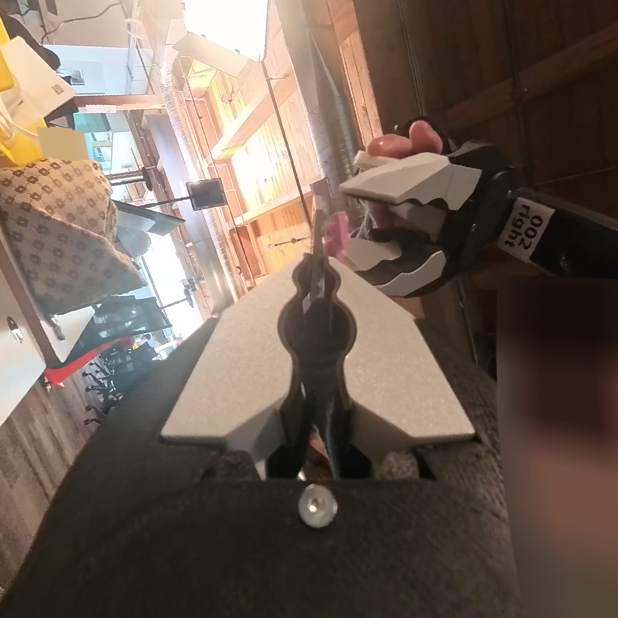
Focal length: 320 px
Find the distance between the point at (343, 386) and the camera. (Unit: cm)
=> Approx. 7.5 cm
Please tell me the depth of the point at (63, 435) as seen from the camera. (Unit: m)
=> Approx. 3.002 m
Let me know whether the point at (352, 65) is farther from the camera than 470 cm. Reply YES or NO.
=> NO
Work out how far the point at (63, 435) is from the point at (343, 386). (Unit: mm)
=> Approx. 3798 mm
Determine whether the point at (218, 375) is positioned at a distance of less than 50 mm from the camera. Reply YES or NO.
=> NO
